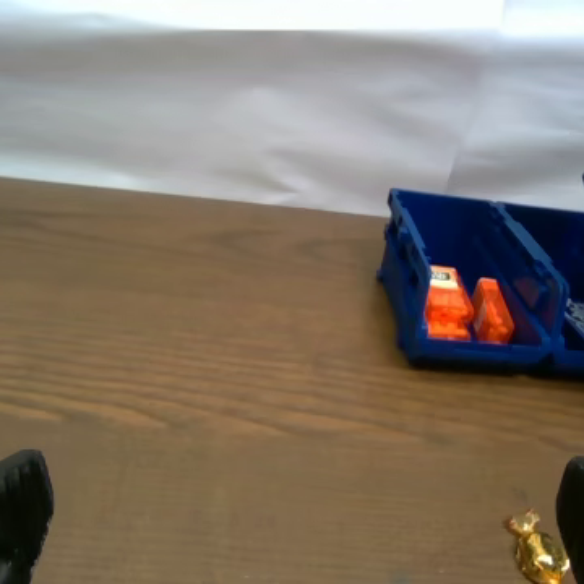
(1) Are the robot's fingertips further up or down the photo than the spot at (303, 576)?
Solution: up
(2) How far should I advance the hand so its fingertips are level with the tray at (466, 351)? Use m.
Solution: approx. 0.261 meters
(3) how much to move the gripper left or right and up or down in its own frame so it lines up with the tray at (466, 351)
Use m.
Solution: 0.109 meters right, 0.135 meters down
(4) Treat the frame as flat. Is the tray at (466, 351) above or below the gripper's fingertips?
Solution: above
